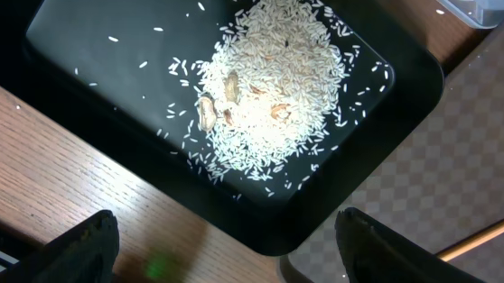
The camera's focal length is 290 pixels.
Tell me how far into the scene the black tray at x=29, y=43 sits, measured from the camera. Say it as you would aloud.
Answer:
twenty-two centimetres
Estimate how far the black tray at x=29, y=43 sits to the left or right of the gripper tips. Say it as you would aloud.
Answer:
fourteen centimetres to the left
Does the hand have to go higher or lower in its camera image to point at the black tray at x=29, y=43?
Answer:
up
